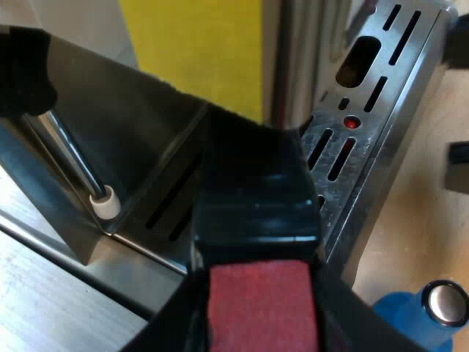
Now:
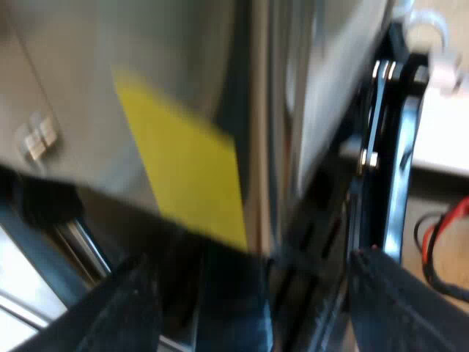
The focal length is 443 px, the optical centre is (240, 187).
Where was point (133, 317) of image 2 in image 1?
on the gripper
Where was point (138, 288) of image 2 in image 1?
on the gripper
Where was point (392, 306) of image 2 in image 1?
on the gripper
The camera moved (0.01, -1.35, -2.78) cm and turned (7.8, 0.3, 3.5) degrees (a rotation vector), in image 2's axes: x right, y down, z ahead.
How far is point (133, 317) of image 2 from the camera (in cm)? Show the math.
In image 1: it moves with the camera, so can't triangulate
Estimated depth ≈ 10.2 cm
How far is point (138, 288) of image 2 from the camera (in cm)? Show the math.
In image 1: it moves with the camera, so can't triangulate
Estimated depth ≈ 10.6 cm
